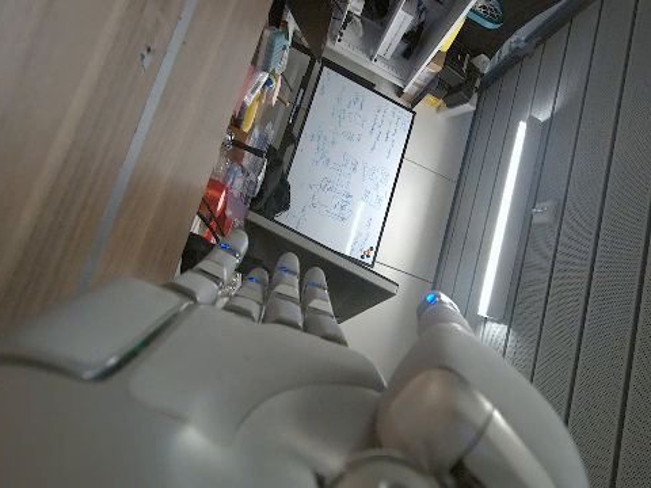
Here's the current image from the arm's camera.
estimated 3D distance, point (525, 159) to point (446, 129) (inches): 36.2
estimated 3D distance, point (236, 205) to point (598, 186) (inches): 67.8
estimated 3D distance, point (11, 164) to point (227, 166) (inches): 25.3
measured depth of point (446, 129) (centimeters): 263.3
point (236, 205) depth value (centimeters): 85.4
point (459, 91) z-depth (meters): 2.307
